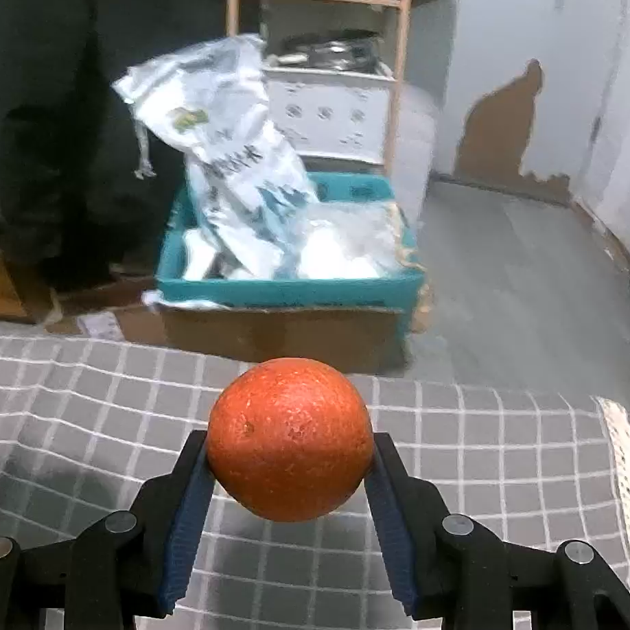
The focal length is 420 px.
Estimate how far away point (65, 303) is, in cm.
83.2
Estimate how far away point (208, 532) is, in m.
0.31
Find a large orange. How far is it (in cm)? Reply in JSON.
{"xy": [289, 432], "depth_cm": 9.4}
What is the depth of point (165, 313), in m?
0.56
